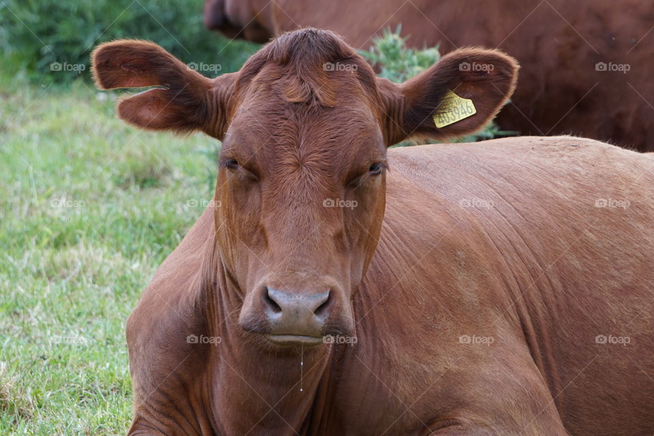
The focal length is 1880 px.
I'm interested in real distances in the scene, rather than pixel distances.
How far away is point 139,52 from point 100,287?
208 inches

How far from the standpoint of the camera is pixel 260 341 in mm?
7074

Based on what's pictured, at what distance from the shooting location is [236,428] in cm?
751

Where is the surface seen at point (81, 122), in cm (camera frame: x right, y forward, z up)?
(-261, 1997, 101)

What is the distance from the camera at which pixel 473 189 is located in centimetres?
934

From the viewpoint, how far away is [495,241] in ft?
29.7

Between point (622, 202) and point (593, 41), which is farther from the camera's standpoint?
point (593, 41)

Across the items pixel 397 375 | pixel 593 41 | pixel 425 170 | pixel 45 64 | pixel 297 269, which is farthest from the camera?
pixel 45 64

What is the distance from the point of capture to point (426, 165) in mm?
9469

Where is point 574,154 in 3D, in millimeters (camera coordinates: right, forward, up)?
(1334, 10141, 340)

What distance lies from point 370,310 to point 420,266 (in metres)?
0.47

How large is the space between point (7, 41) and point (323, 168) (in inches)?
695

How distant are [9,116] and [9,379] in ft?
37.2

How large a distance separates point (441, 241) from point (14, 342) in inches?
132

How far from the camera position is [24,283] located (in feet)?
40.7

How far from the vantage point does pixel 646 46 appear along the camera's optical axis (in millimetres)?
14961

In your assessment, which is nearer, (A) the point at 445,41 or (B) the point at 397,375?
(B) the point at 397,375

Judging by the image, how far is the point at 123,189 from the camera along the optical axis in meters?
16.7

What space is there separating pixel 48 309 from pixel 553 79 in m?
5.59

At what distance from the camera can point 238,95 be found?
23.6 ft

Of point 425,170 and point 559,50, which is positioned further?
point 559,50

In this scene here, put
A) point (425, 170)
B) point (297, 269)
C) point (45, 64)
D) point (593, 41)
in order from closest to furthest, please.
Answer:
point (297, 269)
point (425, 170)
point (593, 41)
point (45, 64)

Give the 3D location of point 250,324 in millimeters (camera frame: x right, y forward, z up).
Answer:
(-254, 6238, -353)
